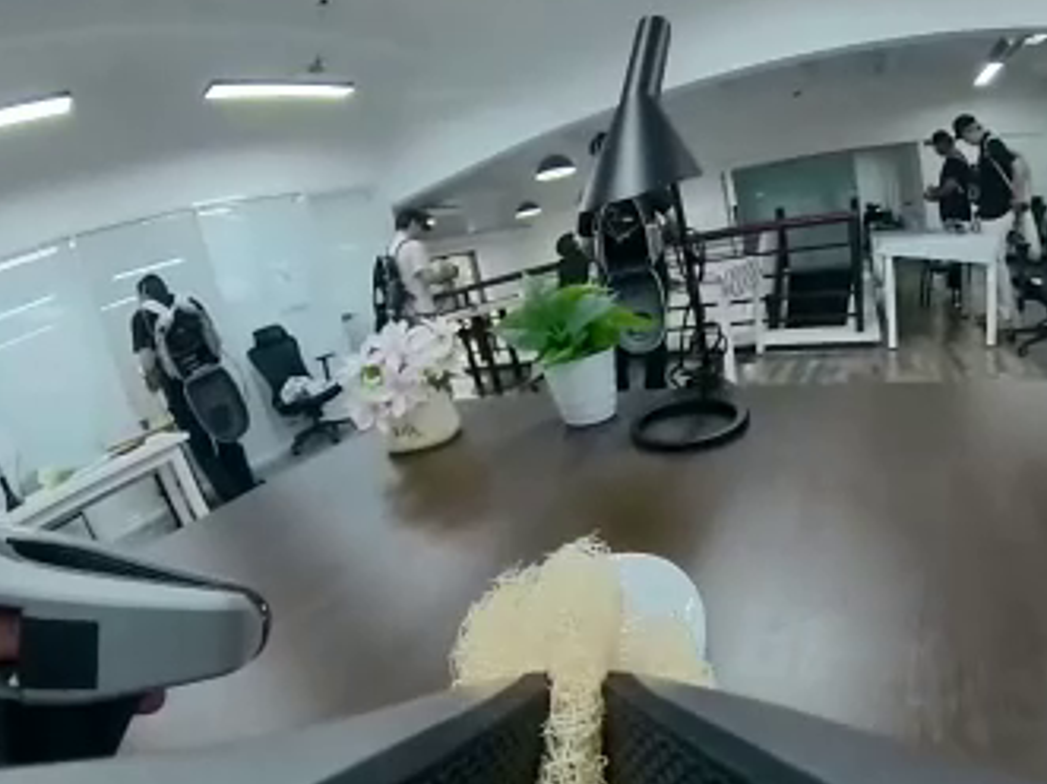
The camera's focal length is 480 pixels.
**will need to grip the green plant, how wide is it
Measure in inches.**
4.8

